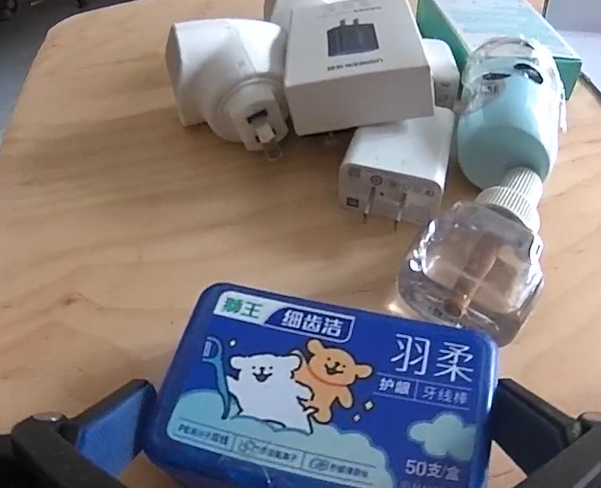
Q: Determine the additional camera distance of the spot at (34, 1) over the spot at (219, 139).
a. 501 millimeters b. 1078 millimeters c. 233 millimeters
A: b
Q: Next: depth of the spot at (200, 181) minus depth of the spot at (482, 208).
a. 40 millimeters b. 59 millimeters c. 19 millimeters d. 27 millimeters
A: b
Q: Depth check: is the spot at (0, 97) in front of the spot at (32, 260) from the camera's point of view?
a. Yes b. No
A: b
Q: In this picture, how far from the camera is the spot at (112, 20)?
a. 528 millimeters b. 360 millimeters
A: b
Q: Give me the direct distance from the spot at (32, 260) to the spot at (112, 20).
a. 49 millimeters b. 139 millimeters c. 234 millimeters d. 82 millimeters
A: c
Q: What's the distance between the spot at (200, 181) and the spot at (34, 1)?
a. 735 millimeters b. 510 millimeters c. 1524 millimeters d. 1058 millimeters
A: c
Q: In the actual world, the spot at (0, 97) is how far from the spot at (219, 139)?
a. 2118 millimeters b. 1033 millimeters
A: b
